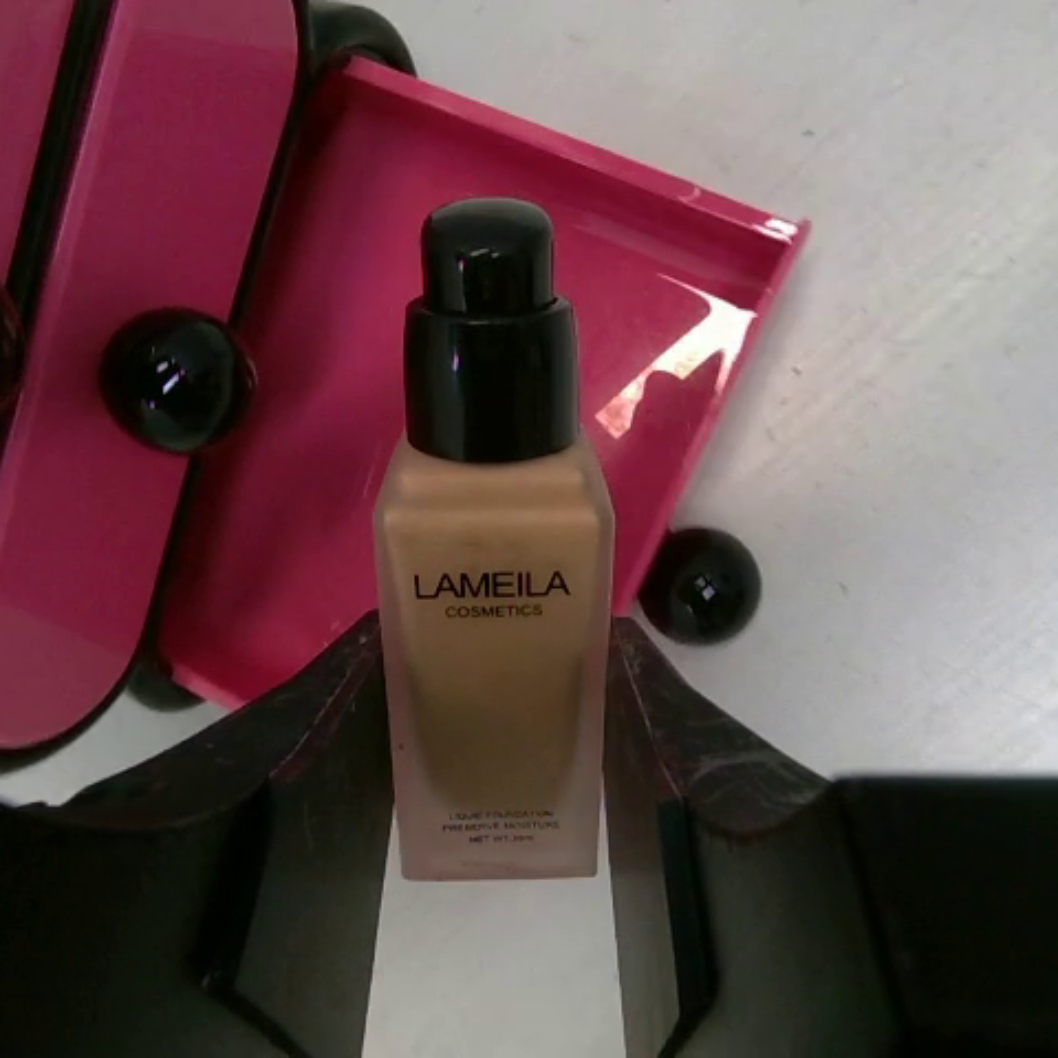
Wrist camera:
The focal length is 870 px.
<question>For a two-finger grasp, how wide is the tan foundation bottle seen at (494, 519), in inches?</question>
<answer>About 1.2in.</answer>
